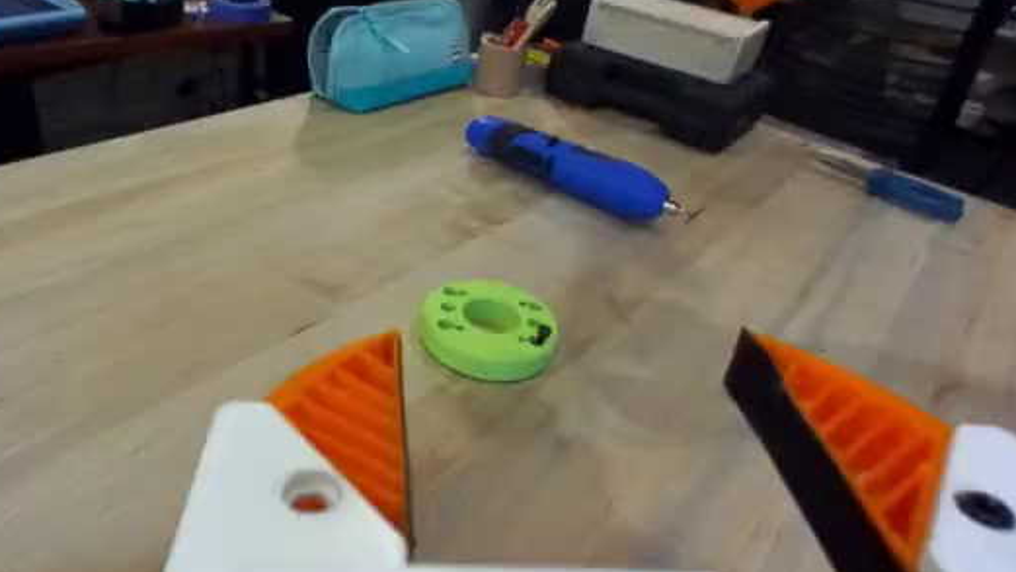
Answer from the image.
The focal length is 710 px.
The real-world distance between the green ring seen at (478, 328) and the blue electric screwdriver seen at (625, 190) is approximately 26.4 cm.
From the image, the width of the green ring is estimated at 8.9 cm.
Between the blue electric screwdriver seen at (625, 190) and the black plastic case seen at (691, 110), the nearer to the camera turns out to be the blue electric screwdriver.
